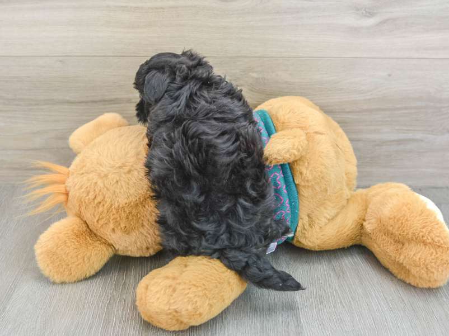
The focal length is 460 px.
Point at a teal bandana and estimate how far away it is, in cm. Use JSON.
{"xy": [279, 182], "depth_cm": 53.7}
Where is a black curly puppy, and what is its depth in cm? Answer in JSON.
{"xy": [208, 168], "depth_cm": 47.4}
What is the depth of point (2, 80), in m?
0.692
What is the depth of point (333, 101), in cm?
69.3
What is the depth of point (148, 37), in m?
0.654
